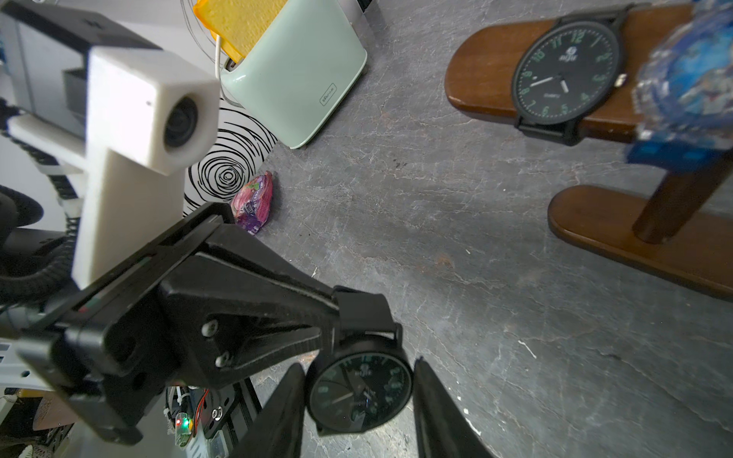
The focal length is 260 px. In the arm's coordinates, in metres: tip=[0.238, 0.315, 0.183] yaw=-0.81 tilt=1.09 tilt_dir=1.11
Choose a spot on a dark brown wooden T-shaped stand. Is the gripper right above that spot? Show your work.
Dark brown wooden T-shaped stand: pixel (655, 234)
Spot straight below the gripper: (360, 374)
Offset right in the picture ≈ 0.142 m
Offset up in the picture ≈ 0.082 m
Picture right, in the arm's axes = (cos(yaw), sin(yaw)) = (cos(-0.81), sin(-0.81)) = (0.689, -0.724)
Picture up, in the arm's axes = (-sin(yaw), cos(yaw)) = (0.724, 0.689)
Move = offset right · picture right + offset up · picture up = 0.142 · (0.689, -0.724) + 0.082 · (0.724, 0.689) = (0.157, -0.046) m
Goal = tip + move = (0.238, 0.315) + (0.157, -0.046) = (0.395, 0.269) m
Distance to move = √(0.157² + (-0.046)²) = 0.164 m
Lined up (within 0.02 m)? 0.164 ≥ 0.02, so no
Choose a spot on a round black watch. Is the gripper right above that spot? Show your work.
Round black watch: pixel (569, 72)
Spot straight below the gripper: (360, 374)
Offset right in the picture ≈ 0.099 m
Offset up in the picture ≈ 0.110 m
Picture right, in the arm's axes = (cos(yaw), sin(yaw)) = (cos(-0.81), sin(-0.81)) = (0.689, -0.724)
Picture up, in the arm's axes = (-sin(yaw), cos(yaw)) = (0.724, 0.689)
Move = offset right · picture right + offset up · picture up = 0.099 · (0.689, -0.724) + 0.110 · (0.724, 0.689) = (0.148, 0.004) m
Goal = tip + move = (0.238, 0.315) + (0.148, 0.004) = (0.386, 0.319) m
Distance to move = √(0.148² + 0.004²) = 0.148 m
Lined up (within 0.02 m)? 0.148 ≥ 0.02, so no
